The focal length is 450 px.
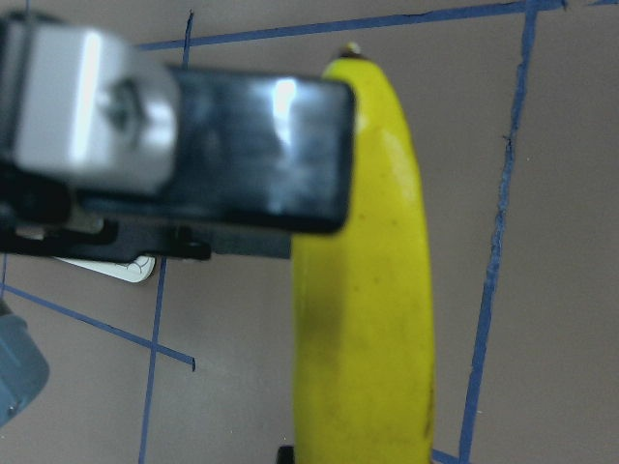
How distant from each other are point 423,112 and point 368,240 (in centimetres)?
33.6

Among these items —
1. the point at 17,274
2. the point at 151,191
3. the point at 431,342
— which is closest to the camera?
the point at 151,191

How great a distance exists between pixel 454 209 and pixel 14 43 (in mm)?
369

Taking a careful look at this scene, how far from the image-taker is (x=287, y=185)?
79 mm

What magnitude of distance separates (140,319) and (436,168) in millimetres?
436

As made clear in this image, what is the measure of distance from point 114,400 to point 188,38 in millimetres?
505

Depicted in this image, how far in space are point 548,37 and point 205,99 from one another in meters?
0.377

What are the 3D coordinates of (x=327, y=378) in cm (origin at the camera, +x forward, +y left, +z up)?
(11.2, -0.4, -3.7)

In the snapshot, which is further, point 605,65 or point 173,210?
point 605,65

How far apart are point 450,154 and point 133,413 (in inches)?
20.84

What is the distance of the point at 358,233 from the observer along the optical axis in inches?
4.35

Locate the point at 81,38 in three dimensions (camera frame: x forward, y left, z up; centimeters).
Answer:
(7.5, 3.8, 3.2)

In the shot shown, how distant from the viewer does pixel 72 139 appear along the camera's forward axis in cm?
7.5

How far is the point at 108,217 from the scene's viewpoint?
82 mm

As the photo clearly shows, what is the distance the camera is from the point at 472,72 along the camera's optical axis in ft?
1.286

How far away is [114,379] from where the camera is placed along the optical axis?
632 millimetres

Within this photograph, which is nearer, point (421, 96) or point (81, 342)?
point (421, 96)

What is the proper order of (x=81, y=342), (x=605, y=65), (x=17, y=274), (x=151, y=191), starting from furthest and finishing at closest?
(x=17, y=274)
(x=81, y=342)
(x=605, y=65)
(x=151, y=191)

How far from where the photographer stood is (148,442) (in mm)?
597

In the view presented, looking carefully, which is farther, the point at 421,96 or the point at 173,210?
the point at 421,96

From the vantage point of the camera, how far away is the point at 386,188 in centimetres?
11.1

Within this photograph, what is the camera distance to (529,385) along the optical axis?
366mm

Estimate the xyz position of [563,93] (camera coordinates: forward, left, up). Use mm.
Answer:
(356, -202, 110)
